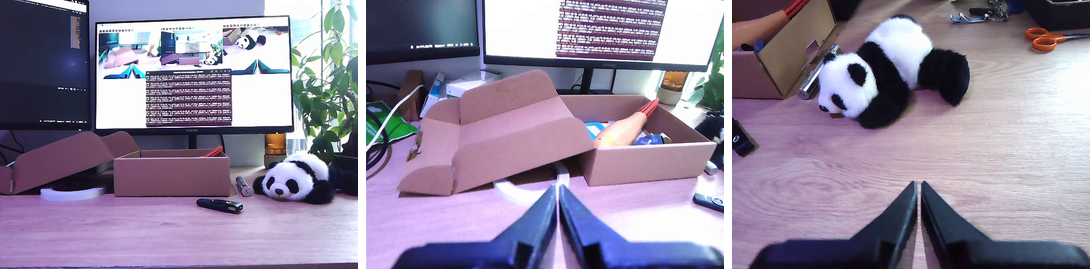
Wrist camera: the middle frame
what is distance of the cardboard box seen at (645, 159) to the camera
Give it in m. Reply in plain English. Seen from the camera, the cardboard box seen at (645, 159) lies at a depth of 0.378m.
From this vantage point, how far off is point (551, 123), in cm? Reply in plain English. The z-distance from the camera to point (551, 123) is 31.2cm.
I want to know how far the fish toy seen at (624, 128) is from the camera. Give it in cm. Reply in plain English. Along the camera's viewing axis, the fish toy seen at (624, 128) is 44.4cm out.
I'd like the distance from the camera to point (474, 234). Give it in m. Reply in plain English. The distance between the lens and point (474, 234) is 0.286m.
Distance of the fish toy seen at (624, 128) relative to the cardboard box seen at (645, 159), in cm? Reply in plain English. The cardboard box seen at (645, 159) and the fish toy seen at (624, 128) are 8.4cm apart.
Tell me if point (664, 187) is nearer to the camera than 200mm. nope
